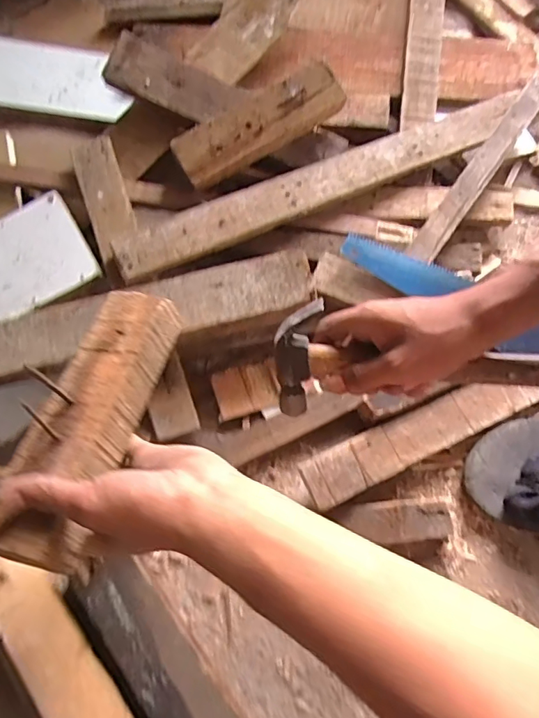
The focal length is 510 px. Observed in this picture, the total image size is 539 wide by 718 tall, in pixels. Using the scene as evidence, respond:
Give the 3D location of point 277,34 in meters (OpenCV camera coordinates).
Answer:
(0.011, -0.433, 0.675)

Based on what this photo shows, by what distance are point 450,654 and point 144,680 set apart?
0.957 ft

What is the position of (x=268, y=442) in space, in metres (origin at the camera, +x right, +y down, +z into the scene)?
(-0.001, 0.083, 0.510)

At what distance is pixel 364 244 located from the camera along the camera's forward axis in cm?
54.0

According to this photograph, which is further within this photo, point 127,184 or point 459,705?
point 127,184

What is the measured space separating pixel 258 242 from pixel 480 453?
324mm

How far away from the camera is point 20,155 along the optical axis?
663 millimetres

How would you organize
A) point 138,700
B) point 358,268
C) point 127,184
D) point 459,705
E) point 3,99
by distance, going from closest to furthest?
point 459,705 < point 138,700 < point 358,268 < point 127,184 < point 3,99

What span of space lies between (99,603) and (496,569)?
356 mm

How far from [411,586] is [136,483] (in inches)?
6.17

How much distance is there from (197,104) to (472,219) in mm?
365

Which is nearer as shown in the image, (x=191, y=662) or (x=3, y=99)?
(x=191, y=662)

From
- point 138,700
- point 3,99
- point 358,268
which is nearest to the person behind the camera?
point 138,700

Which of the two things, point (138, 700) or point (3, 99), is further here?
point (3, 99)

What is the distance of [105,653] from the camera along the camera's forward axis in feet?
1.395

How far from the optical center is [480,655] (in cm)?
22.2

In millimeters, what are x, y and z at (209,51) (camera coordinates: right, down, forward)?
(-79, -404, 666)

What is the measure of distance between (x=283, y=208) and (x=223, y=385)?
0.213 meters

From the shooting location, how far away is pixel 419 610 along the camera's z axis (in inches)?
9.44

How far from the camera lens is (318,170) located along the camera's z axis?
59.3cm

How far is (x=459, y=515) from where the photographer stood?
49.5 centimetres

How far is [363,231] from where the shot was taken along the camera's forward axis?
0.595 metres

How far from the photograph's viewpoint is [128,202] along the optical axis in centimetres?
58.8
